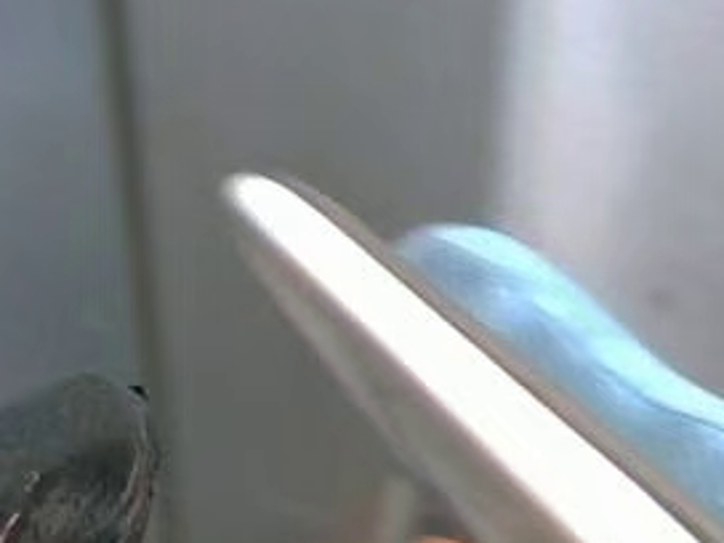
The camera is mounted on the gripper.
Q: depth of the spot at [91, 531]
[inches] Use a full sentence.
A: From the lens, the spot at [91, 531] is about 3.2 inches away.
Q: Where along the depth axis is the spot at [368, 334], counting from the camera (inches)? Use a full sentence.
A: From where the picture was taken, the spot at [368, 334] is about 11.7 inches away.
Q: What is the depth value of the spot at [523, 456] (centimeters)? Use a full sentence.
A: The spot at [523, 456] is at a depth of 24.2 centimeters.
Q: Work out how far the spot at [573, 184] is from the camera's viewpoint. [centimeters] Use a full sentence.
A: From the lens, the spot at [573, 184] is about 89.7 centimeters away.
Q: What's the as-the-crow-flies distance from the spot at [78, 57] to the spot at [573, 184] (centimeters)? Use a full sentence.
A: The distance from the spot at [78, 57] to the spot at [573, 184] is 48.4 centimeters.
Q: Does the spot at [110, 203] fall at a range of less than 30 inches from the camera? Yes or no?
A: Yes.
